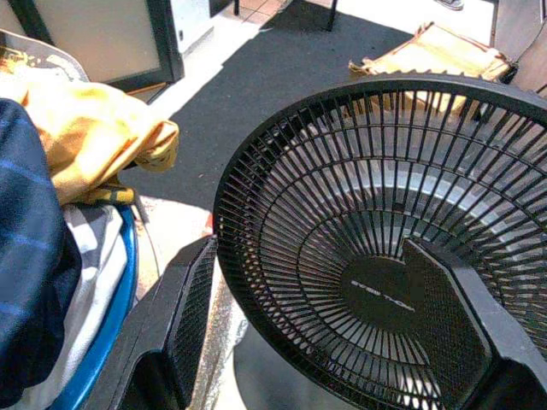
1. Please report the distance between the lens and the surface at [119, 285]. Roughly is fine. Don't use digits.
two hundred thirty-six millimetres
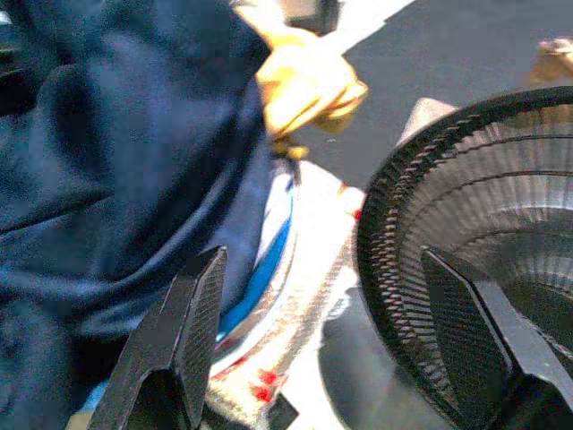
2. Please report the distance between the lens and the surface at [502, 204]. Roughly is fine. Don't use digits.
two hundred fifty-four millimetres
